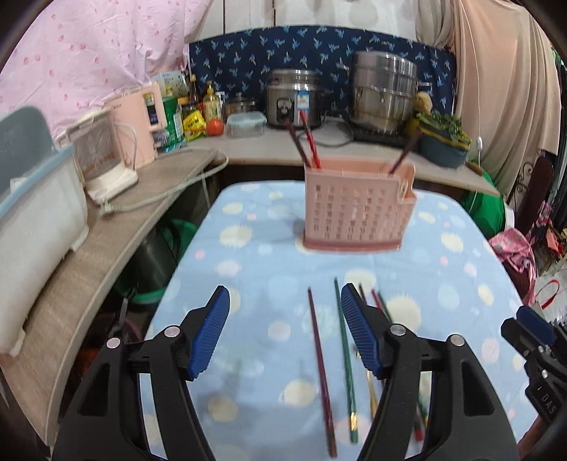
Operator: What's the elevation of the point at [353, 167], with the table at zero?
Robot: 0.129 m
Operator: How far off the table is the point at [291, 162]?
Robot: 0.029 m
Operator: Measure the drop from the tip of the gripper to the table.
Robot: 0.159 m
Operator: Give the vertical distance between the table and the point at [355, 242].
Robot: 0.019 m
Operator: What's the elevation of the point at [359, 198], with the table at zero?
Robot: 0.108 m
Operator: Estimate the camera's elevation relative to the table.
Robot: 0.269 m
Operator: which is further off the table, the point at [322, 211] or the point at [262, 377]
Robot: The point at [322, 211]
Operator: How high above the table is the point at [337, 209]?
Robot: 0.085 m
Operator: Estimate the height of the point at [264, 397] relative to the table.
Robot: 0.000 m
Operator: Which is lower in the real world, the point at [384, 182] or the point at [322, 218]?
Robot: The point at [322, 218]
